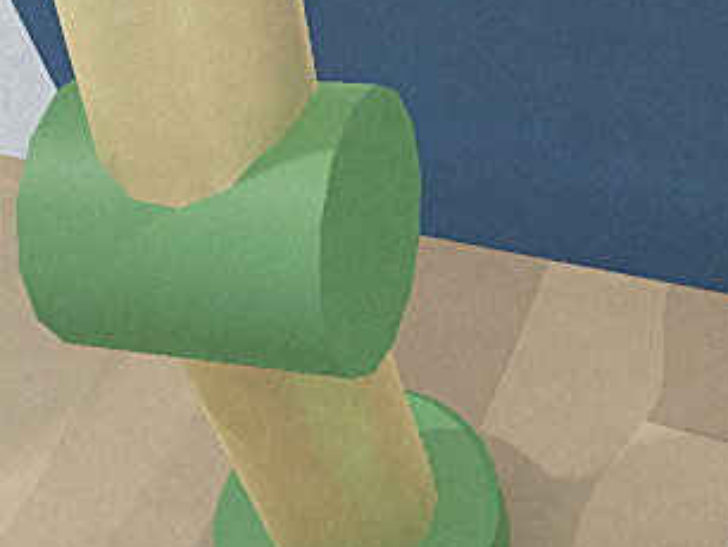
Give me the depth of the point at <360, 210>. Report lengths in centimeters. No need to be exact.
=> about 39 cm
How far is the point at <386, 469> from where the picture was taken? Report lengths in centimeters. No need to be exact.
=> about 49 cm
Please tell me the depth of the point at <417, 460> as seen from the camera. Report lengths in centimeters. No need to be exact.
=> about 51 cm
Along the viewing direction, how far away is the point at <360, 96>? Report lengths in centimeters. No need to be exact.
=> about 39 cm
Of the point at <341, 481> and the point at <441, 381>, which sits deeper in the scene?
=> the point at <441, 381>
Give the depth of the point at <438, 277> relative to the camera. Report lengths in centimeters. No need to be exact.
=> about 65 cm
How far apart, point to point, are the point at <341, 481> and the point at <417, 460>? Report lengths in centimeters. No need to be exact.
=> about 4 cm
